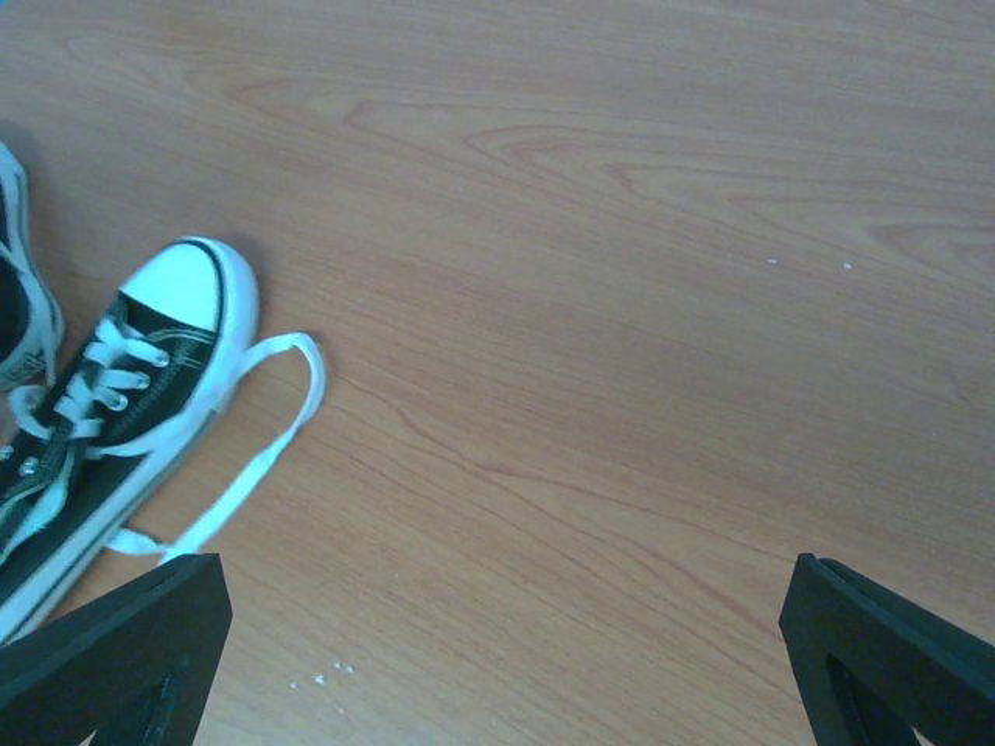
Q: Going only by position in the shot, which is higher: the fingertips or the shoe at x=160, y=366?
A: The shoe at x=160, y=366.
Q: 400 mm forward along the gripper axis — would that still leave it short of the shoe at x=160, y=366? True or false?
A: False.
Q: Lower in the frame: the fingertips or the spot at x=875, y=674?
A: The spot at x=875, y=674.
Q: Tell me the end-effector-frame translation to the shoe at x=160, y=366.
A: Left 18.5 cm, then down 6.5 cm, then forward 21.8 cm.
